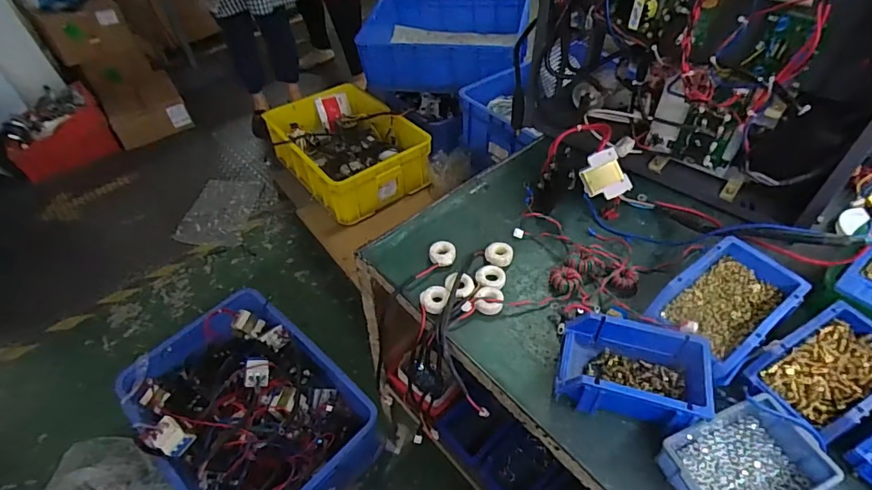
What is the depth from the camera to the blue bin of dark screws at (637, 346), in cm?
57.1
